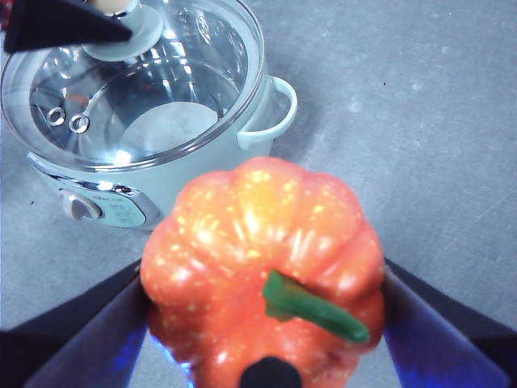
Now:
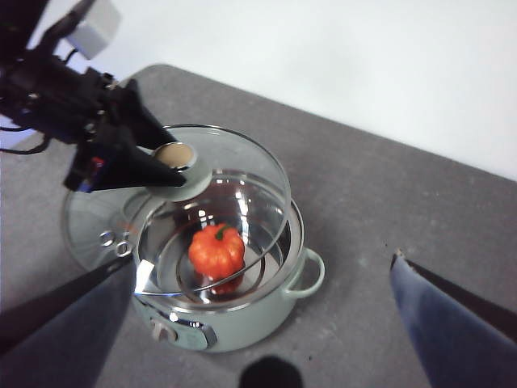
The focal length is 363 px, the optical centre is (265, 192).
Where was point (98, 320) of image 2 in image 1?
on the gripper
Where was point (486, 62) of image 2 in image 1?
out of view
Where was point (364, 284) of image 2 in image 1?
[357, 133]
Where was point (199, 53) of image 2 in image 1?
out of view
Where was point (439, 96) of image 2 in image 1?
out of view
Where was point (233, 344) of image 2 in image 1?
hidden
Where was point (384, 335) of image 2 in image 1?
[384, 190]
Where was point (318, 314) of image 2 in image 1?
hidden
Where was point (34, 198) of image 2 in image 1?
out of view
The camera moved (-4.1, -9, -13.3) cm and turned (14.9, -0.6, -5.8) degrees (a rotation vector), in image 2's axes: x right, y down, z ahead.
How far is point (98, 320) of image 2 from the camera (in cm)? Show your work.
Match in image 1: it moves with the camera, so can't triangulate
Estimated depth ≈ 10.1 cm
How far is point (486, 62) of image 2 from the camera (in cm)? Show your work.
Match in image 1: out of view, so can't triangulate
Estimated depth ≈ 62.8 cm
